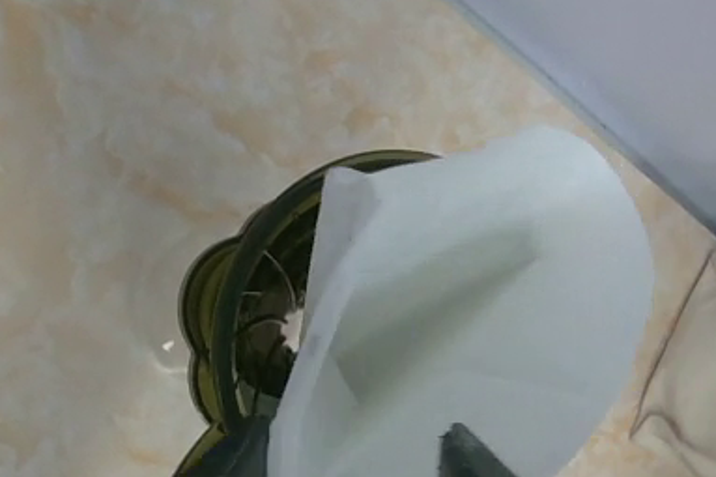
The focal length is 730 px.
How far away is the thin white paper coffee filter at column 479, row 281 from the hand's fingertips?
Around 2.8 in

